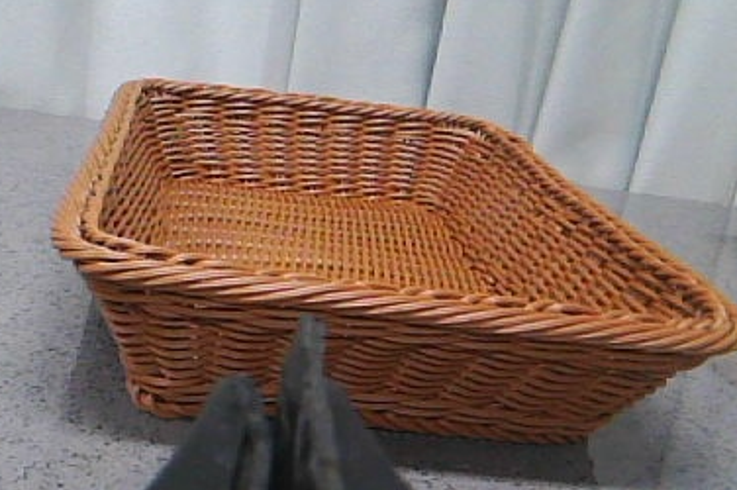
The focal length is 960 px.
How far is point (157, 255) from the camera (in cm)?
29.5
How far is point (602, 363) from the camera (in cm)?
31.9
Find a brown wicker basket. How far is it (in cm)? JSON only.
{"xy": [402, 316], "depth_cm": 29.9}
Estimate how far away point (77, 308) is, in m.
0.419
